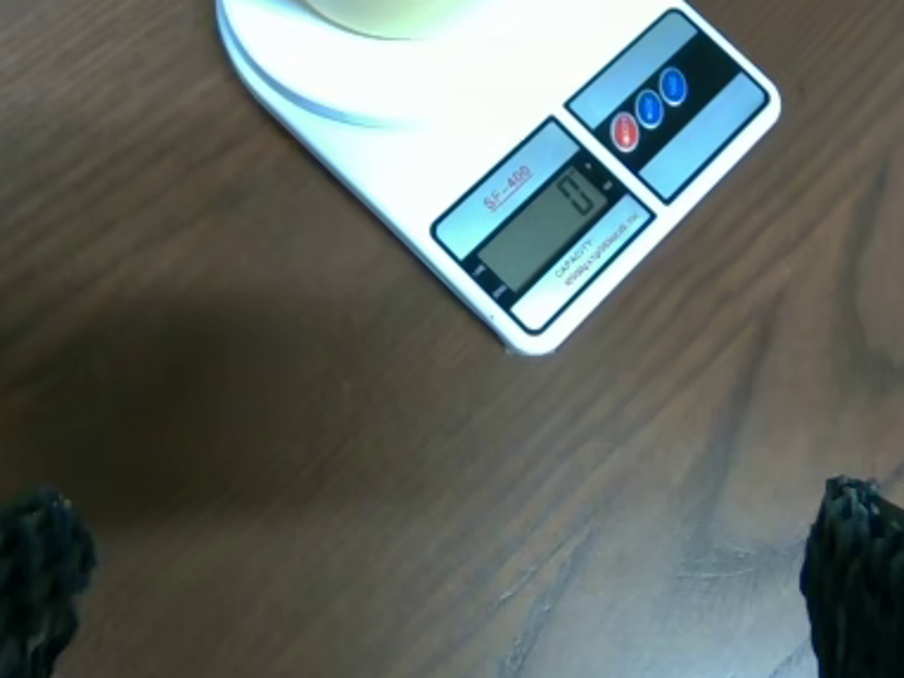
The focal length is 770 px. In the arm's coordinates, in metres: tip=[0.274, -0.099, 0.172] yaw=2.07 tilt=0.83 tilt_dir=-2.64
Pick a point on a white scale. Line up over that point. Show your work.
White scale: at (530, 133)
Spot straight below the gripper: (450, 555)
Gap right in the image ≈ 0.029 m
Gap up in the image ≈ 0.149 m
Image right, in the arm's axes = (cos(yaw), sin(yaw)) = (cos(2.07), sin(2.07)) = (-0.479, 0.878)
Image up, in the arm's axes = (-sin(yaw), cos(yaw)) = (-0.878, -0.479)
Move = gap right × image right + gap up × image up = 0.029 × (-0.479, 0.878) + 0.149 × (-0.878, -0.479) = (-0.145, -0.046) m
Target = tip + move = (0.274, -0.099) + (-0.145, -0.046) = (0.129, -0.145) m
Length of the move = √((-0.145)² + (-0.046)²) = 0.152 m
Lined up to begin with (within 0.02 m)? 0.152 ≥ 0.02, so no
